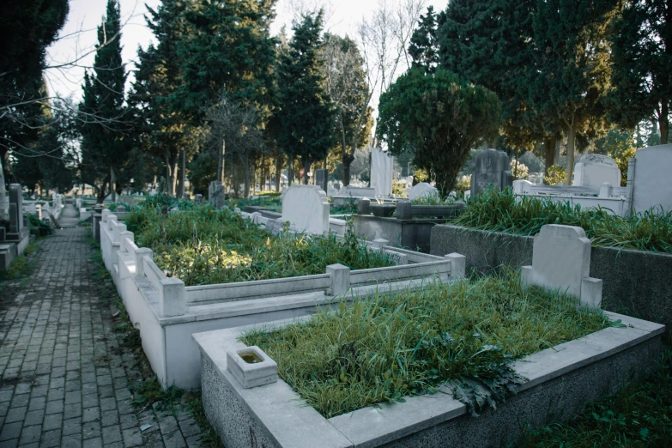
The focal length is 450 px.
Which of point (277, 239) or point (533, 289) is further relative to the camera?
point (277, 239)

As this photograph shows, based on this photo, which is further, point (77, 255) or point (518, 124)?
point (518, 124)

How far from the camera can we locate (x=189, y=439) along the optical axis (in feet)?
10.7

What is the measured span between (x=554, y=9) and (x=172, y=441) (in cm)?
2537

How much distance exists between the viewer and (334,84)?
31078mm

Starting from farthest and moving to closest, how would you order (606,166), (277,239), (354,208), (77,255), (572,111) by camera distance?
1. (572,111)
2. (606,166)
3. (354,208)
4. (77,255)
5. (277,239)

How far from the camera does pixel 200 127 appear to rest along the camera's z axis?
2997 centimetres

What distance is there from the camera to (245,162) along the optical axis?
105 ft

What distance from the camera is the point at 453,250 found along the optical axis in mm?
7102

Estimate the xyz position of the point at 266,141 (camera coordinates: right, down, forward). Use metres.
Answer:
(-4.57, -5.45, 29.45)

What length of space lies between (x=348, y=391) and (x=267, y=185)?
71691mm

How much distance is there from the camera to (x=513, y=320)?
382cm

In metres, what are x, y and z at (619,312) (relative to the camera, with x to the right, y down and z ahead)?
(3.11, 0.98, 4.92)

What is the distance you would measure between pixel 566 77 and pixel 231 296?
22.2 meters

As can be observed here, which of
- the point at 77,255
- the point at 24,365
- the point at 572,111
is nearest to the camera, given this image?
the point at 24,365

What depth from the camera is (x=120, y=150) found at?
2753 centimetres

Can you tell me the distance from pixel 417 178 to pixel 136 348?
950 inches

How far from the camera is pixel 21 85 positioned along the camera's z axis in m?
8.70

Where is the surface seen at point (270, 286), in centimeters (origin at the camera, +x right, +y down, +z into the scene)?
(-65, 62, 448)

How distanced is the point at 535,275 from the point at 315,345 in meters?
2.92

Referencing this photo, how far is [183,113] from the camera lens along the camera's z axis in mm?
26828

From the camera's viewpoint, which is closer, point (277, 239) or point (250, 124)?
point (277, 239)

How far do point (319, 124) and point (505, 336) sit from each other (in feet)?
87.2
